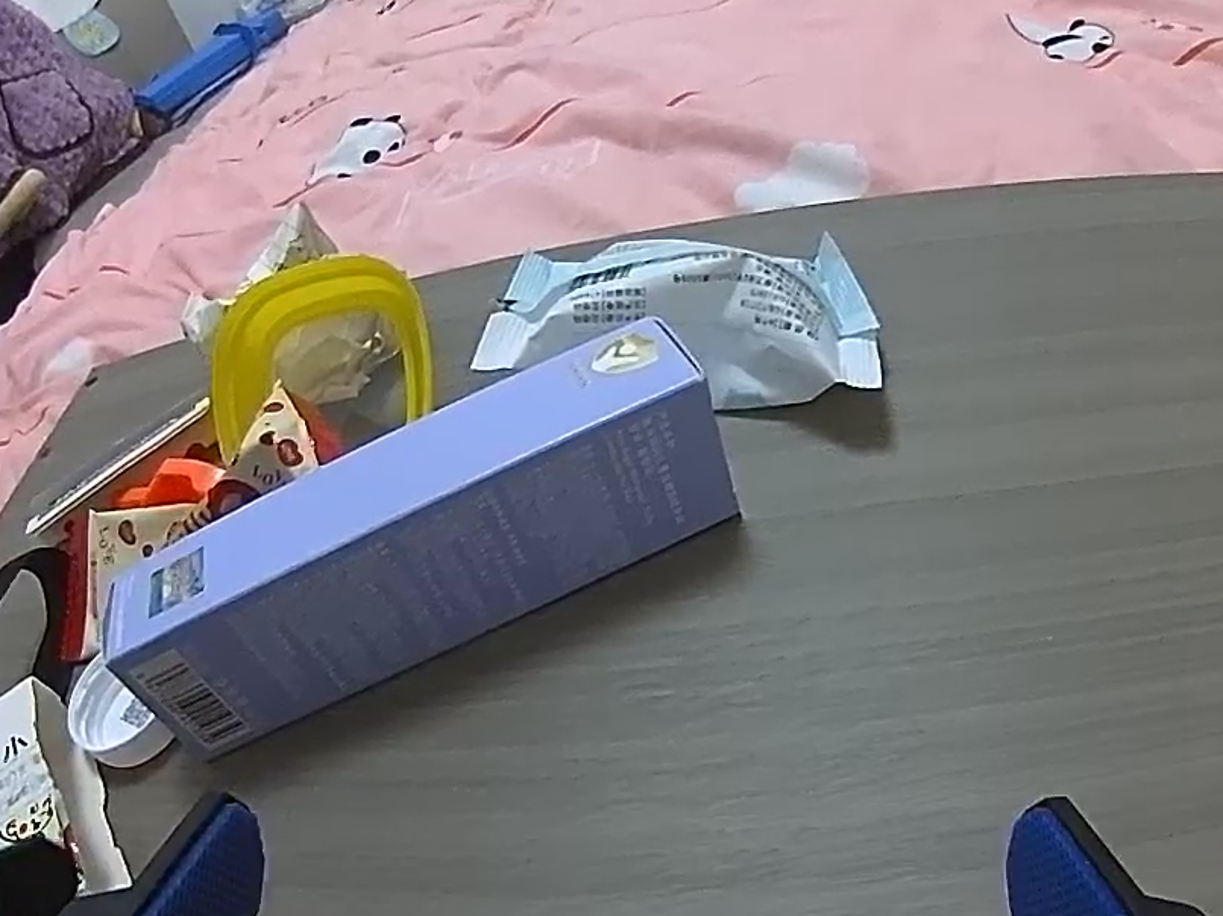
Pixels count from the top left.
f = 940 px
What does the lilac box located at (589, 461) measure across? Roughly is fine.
approximately 2 inches
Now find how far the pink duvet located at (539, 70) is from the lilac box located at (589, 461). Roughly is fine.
approximately 25 inches
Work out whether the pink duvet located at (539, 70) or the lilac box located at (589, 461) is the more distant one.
the pink duvet
